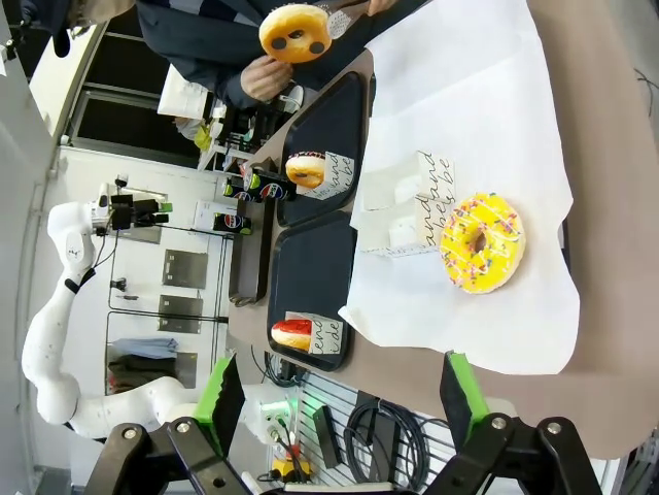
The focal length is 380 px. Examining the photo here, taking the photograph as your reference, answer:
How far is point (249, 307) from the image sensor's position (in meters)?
0.944

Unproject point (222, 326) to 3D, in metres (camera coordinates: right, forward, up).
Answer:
(-1.040, 3.734, -0.690)

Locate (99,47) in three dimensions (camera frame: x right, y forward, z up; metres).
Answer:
(-2.531, 3.218, 2.377)

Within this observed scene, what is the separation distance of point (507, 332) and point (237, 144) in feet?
7.856

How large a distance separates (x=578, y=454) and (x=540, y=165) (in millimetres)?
285

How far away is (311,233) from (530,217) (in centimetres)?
43.0

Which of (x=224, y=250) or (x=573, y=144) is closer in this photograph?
(x=573, y=144)

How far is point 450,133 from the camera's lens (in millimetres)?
387

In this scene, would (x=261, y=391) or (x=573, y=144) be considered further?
(x=261, y=391)

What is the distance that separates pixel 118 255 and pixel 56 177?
3.536 ft

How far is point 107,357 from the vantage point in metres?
3.231

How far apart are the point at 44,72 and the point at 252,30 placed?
3.667 metres

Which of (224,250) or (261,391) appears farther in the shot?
(224,250)

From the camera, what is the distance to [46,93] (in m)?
2.702

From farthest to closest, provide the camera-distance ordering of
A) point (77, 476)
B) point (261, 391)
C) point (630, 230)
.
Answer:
1. point (77, 476)
2. point (261, 391)
3. point (630, 230)

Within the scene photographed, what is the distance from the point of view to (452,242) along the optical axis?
0.348 m

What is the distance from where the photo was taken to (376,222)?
0.451 meters

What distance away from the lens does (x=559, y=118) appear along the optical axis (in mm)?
287

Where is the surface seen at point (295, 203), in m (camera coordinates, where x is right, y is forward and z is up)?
(-0.058, 0.750, 0.112)

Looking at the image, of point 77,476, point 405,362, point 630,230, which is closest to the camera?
point 630,230

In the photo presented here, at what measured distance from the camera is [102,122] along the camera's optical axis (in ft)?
10.862

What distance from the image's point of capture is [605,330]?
0.240 m

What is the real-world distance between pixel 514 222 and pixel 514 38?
197 mm
